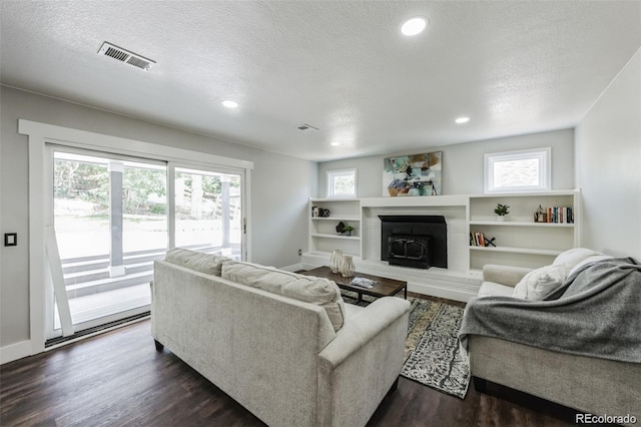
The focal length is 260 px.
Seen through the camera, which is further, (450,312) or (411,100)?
(450,312)

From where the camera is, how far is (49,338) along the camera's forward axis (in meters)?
2.61

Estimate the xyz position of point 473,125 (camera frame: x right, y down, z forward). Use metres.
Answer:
(2.03, -1.17, 3.43)

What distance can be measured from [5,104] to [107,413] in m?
2.74

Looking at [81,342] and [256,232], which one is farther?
[256,232]

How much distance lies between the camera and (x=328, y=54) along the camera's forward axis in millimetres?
1872

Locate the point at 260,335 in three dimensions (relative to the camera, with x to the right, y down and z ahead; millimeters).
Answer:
(-346, 707, 1499)

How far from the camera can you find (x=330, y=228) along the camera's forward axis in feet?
19.4

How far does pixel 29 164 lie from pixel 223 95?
74.9 inches

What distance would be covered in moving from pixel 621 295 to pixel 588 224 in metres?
2.12

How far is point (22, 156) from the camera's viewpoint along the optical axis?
238 cm

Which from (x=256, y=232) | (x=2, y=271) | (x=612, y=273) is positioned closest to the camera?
(x=612, y=273)

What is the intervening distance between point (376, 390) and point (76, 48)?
3034mm

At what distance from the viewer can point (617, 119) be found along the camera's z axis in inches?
86.4

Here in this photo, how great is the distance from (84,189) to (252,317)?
275 centimetres

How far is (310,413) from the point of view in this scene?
4.26 feet

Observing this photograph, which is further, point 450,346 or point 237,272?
point 450,346

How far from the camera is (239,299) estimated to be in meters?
1.61

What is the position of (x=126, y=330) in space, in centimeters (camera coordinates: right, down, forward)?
(-215, 129, 286)

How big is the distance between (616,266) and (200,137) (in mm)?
4510

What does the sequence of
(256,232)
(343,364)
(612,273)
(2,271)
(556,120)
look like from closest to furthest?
1. (343,364)
2. (612,273)
3. (2,271)
4. (556,120)
5. (256,232)

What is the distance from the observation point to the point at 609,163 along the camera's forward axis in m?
2.38

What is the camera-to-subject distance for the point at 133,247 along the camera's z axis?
3.23m
